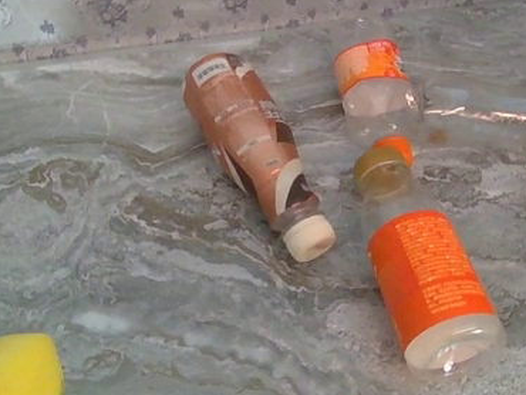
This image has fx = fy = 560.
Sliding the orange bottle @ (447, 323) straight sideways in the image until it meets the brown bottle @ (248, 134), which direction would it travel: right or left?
Left
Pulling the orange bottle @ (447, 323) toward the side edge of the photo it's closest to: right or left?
Right
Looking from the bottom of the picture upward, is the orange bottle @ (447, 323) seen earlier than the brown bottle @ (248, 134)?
Yes
